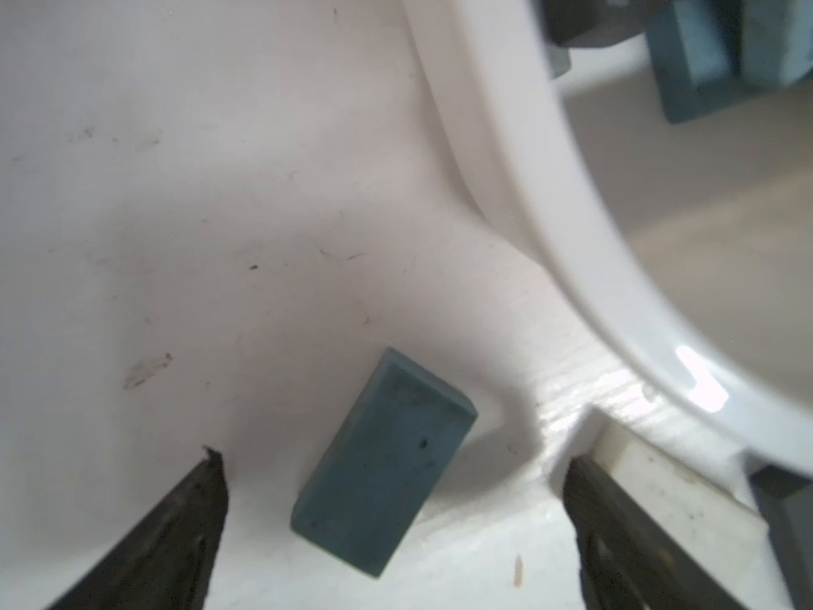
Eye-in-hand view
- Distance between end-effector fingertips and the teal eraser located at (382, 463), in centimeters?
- I'd put it at 0.5 cm.
